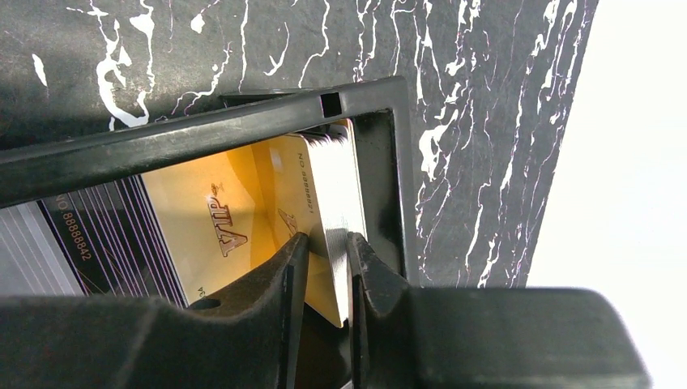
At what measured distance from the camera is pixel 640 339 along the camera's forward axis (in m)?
0.369

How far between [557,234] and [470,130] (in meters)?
0.243

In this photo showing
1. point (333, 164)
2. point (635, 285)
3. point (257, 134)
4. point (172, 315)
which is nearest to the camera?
point (172, 315)

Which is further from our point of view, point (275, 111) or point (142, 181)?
point (142, 181)

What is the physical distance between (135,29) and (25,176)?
0.314 ft

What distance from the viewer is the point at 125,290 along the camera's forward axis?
14.2 cm

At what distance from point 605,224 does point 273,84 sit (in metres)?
0.411

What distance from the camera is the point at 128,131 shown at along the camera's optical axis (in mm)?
78

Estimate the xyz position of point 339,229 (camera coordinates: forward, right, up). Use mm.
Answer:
(139, -2, -12)

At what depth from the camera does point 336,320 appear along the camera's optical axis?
15.4 cm

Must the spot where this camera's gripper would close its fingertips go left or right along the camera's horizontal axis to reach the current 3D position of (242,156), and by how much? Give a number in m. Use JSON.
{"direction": "left", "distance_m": 0.038}

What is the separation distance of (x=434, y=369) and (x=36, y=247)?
0.490 ft

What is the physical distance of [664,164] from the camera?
361 mm

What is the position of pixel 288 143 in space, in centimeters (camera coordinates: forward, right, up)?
(13.1, -2.1, 2.0)

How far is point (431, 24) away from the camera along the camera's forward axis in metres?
0.235

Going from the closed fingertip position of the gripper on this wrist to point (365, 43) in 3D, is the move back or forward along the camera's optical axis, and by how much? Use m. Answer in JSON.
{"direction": "forward", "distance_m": 0.056}

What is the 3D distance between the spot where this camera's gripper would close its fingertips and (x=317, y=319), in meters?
0.042

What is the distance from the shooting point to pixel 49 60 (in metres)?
0.123

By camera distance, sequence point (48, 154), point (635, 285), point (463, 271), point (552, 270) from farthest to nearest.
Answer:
1. point (552, 270)
2. point (635, 285)
3. point (463, 271)
4. point (48, 154)

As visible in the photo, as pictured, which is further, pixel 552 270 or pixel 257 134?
pixel 552 270

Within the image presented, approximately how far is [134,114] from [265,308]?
0.372 feet

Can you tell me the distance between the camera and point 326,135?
0.128 meters

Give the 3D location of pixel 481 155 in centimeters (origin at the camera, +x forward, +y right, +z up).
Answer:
(30.7, 12.1, 3.8)

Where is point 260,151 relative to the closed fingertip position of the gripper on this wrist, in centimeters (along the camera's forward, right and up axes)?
(0.3, -2.9, 3.8)

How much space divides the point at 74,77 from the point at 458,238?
0.937 ft

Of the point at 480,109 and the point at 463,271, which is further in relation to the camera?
the point at 463,271

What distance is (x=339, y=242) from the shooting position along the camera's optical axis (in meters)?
0.142
